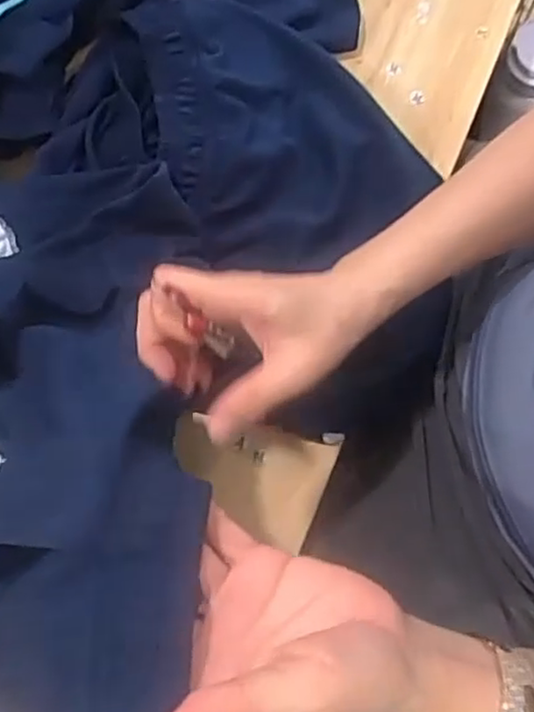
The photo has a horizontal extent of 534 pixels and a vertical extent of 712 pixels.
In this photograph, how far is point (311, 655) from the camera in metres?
0.26

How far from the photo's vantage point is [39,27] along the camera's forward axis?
0.48 meters

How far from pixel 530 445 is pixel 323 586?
0.17m

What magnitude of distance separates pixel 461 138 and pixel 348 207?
0.410ft

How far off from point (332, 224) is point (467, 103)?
0.16 meters

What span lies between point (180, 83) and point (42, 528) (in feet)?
1.09

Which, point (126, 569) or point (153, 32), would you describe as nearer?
point (126, 569)

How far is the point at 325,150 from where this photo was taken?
496mm

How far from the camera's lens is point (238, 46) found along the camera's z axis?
503mm

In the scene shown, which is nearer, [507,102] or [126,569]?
[126,569]

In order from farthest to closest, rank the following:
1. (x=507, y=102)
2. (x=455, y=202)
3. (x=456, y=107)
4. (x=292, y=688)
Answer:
(x=507, y=102) > (x=456, y=107) > (x=455, y=202) > (x=292, y=688)

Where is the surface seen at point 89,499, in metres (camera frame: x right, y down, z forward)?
(-0.076, 0.062, 0.295)

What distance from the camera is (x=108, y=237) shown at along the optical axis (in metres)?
0.49

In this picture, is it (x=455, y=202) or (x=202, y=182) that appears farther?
(x=202, y=182)

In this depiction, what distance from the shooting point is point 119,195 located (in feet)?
1.60

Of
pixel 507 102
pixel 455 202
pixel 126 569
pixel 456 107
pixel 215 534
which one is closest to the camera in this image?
pixel 126 569

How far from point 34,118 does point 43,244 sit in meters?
0.09

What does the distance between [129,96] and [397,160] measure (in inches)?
7.81

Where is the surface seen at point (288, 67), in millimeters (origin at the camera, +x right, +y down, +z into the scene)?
(16, -214, 509)

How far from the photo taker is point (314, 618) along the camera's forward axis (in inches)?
11.70

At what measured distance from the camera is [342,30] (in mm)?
535

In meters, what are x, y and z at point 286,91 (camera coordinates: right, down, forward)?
(0.014, -0.194, 0.503)

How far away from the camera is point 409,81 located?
0.55 metres
